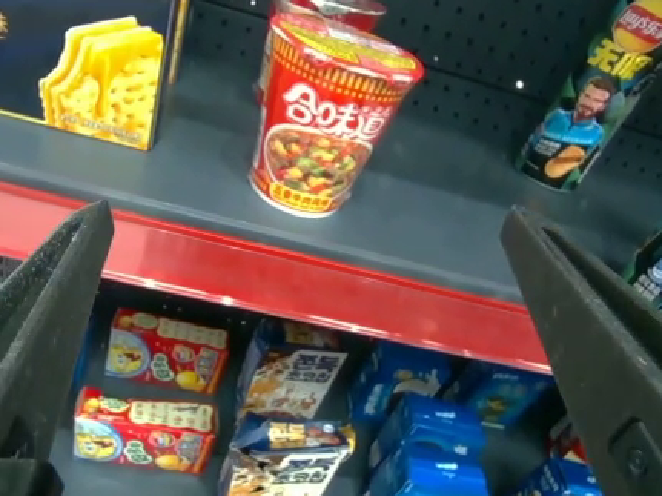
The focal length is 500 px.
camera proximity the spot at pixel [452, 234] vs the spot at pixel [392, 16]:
spot at pixel [452, 234]
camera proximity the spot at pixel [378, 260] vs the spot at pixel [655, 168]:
spot at pixel [378, 260]
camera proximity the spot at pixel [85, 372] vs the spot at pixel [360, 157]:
spot at pixel [360, 157]
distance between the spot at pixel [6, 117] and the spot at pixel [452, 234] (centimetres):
31.5
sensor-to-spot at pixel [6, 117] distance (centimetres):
29.7
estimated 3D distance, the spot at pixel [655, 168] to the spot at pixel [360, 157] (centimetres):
50.0
